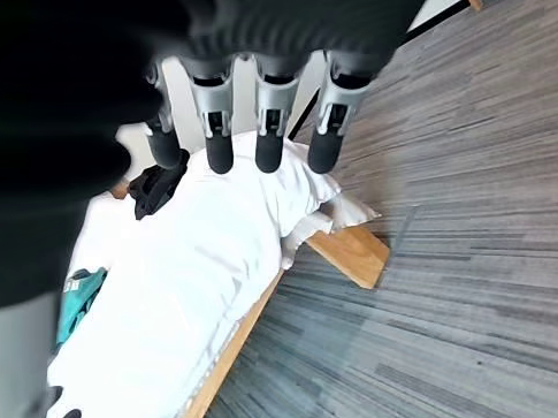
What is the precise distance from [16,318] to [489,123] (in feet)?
3.976

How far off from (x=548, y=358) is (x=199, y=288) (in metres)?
0.629

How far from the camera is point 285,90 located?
0.145 m

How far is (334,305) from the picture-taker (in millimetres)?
1081

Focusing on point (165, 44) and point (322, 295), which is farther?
point (322, 295)

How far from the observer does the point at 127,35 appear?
5.5 cm

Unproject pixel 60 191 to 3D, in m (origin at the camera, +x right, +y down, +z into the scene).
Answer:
(-0.037, -0.003, 0.058)

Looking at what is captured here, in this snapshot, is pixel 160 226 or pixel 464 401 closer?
pixel 464 401

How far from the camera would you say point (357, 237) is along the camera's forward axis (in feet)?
3.214

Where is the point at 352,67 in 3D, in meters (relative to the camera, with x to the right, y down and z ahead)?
(0.020, -0.040, 0.108)

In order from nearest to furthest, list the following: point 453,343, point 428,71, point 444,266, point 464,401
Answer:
1. point 464,401
2. point 453,343
3. point 444,266
4. point 428,71

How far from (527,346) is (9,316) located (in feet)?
2.666

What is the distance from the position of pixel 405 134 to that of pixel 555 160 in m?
0.516

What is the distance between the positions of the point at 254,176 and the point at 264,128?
25.94 inches

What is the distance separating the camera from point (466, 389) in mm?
710

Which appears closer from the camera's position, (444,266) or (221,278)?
(221,278)

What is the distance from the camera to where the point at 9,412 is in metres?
0.094

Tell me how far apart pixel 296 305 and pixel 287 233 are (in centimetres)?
43.1

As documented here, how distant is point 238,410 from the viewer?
1.110 meters

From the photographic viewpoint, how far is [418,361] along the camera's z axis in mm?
806

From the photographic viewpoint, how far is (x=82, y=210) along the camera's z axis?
6.6 cm

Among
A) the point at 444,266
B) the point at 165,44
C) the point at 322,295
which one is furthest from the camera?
the point at 322,295

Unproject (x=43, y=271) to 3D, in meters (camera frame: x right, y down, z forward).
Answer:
(-0.047, 0.012, 0.067)
